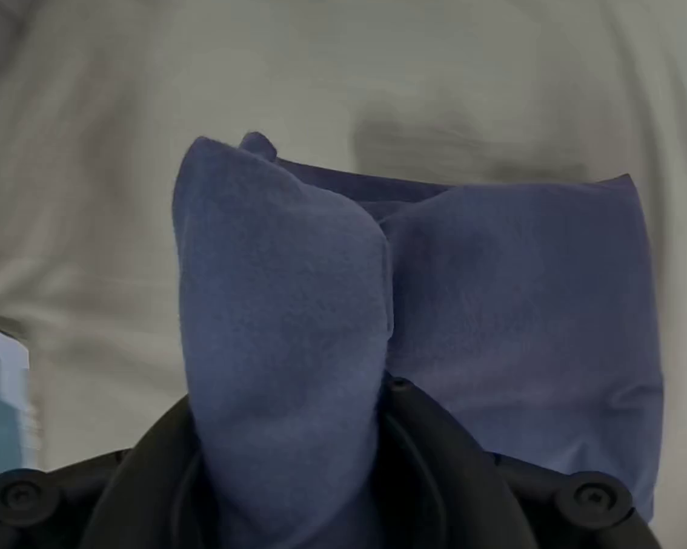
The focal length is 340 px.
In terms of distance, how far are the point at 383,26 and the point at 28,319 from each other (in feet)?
1.01

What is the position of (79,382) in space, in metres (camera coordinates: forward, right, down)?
(0.168, -0.161, 0.076)

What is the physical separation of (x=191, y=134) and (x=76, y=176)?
0.311 ft

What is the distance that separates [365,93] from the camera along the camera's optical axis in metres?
0.16

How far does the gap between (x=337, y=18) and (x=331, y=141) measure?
8.6 centimetres

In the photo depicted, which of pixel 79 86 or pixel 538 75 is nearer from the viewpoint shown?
pixel 538 75

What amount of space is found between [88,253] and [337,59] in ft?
0.62

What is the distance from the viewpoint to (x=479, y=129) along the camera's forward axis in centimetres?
15.8

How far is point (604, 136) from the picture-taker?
0.500 ft

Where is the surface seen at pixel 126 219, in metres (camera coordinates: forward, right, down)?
(0.171, -0.125, -0.028)

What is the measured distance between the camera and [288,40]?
169 millimetres

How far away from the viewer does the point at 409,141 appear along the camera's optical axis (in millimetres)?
161

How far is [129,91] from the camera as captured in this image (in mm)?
177

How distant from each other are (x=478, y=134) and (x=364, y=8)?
0.11 metres

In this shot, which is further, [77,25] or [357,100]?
[77,25]

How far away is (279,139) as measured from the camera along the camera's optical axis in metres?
0.17

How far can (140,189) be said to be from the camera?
171 millimetres

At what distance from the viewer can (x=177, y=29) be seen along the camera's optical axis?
177 mm

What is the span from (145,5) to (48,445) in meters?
0.35

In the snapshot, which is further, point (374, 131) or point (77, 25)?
point (77, 25)

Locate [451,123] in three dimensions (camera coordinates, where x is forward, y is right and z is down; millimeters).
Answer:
(160, 57, -75)
